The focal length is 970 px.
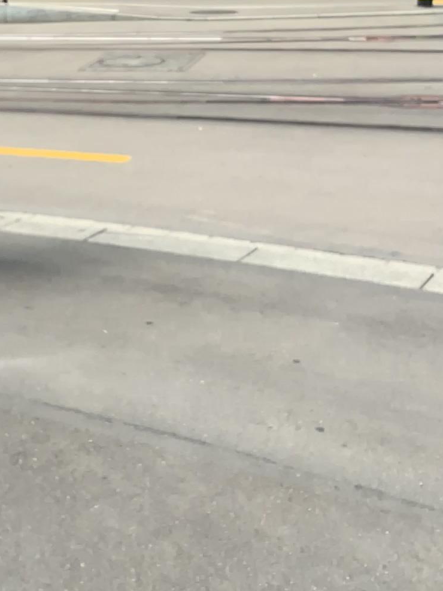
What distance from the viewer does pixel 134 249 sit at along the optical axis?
4.37 metres

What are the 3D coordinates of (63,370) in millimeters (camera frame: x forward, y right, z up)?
(3186, -522, -247)

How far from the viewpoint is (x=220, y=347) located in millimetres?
3380

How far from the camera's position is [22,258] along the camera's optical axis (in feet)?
13.9

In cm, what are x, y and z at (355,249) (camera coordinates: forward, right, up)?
(439, 60, 21)

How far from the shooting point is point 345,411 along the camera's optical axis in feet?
9.73

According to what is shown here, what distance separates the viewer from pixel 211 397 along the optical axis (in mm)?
3032

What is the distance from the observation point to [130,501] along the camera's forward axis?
98.6 inches

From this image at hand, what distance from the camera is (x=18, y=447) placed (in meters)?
2.73

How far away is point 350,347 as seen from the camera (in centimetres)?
340

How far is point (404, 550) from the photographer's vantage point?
2.34 meters

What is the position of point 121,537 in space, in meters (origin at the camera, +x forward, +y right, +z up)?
(2.37, -0.24, -0.58)
